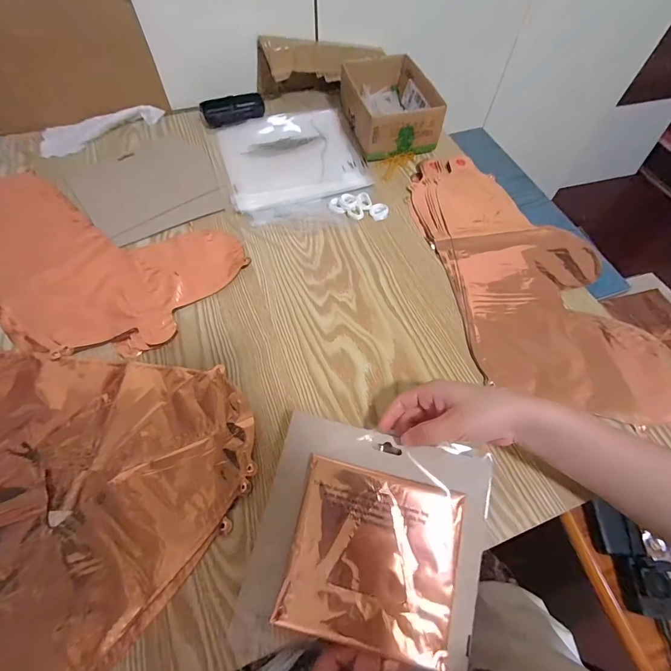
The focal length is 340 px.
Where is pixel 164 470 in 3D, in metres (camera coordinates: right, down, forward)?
(-0.169, 0.133, 0.340)

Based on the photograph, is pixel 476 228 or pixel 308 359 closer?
pixel 308 359

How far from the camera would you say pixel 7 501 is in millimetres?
328

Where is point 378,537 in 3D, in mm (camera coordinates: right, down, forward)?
(37, 173, 295)

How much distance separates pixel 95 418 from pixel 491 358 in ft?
1.448

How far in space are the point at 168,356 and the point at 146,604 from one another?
232mm

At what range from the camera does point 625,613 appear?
56.5cm

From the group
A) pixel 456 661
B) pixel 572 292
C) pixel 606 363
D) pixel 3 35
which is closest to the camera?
pixel 456 661

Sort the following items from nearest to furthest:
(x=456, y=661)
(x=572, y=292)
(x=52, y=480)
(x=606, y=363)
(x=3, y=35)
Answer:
(x=456, y=661)
(x=52, y=480)
(x=606, y=363)
(x=572, y=292)
(x=3, y=35)

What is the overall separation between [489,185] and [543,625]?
1.895 feet

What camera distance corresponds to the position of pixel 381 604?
277mm

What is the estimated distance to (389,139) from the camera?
553mm

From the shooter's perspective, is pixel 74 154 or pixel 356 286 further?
pixel 74 154

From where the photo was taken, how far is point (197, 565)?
0.302m

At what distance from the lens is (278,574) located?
29.1 cm

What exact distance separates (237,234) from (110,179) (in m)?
0.253

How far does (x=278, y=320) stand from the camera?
0.426 meters

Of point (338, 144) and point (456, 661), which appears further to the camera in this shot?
point (338, 144)

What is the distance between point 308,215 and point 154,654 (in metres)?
0.507

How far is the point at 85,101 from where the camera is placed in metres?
0.631

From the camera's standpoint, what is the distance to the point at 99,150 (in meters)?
0.586

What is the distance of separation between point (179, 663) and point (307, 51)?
2.787 feet

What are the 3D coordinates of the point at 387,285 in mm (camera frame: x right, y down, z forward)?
(69, -67, 455)
